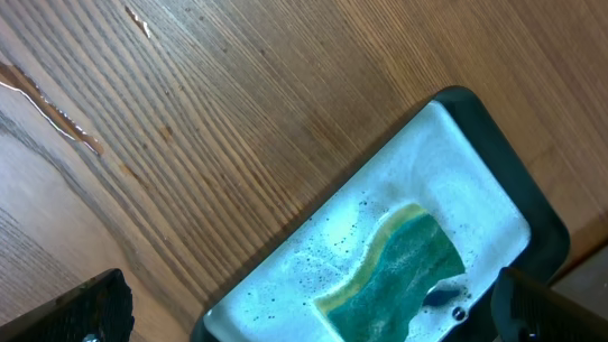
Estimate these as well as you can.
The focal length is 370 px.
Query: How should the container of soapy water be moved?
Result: Keep it level and move it slowly so the water doesn't spill.
Query: Find the depth of the spot at (411, 201).
Result: 300 mm
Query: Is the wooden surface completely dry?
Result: No, there is liquid on it.
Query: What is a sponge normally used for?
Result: It is used for scrubbing and wiping things clean.
Query: Note to self: check how much farther the spot at (545, 25) is from the camera than the spot at (205, 211).
Result: 49 mm
Query: Give me the range from the camera to the spot at (473, 167).
Result: 311 mm
